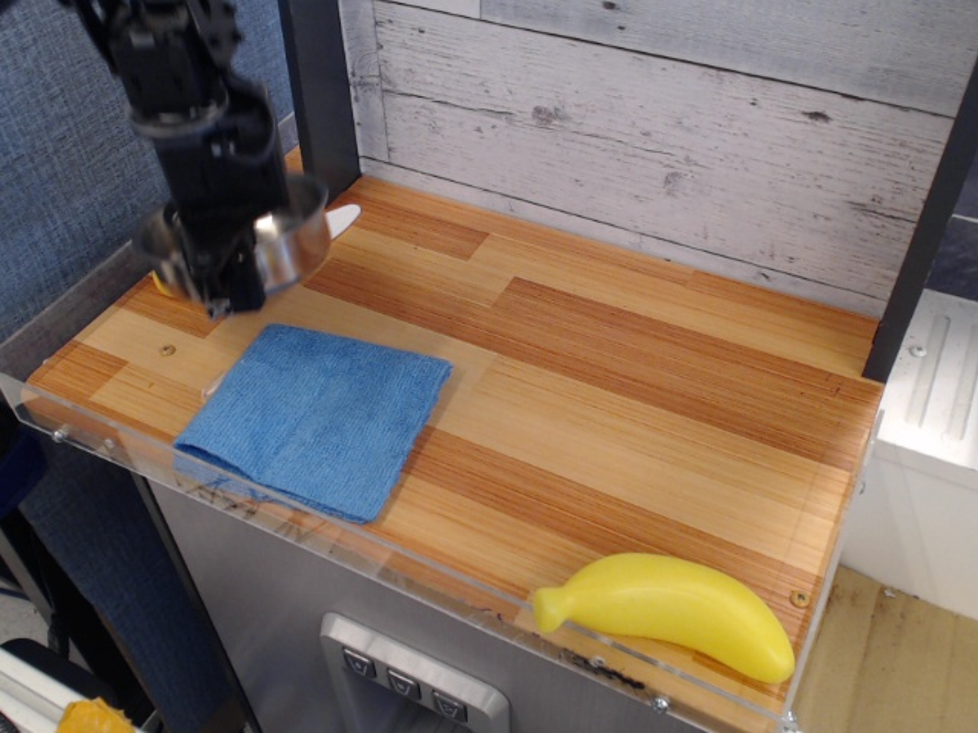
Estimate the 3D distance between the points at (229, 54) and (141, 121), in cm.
4.4
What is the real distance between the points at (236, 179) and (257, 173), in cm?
0.9
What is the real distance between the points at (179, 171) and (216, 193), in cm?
1.8
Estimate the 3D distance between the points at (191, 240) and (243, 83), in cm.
6.8
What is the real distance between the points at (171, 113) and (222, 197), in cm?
4.2
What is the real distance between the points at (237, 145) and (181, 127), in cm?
2.4
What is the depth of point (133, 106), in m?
0.36
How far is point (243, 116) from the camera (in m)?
0.37
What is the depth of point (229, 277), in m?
0.40
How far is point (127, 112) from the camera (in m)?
0.37
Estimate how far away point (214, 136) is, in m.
0.37
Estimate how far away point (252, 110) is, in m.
0.37
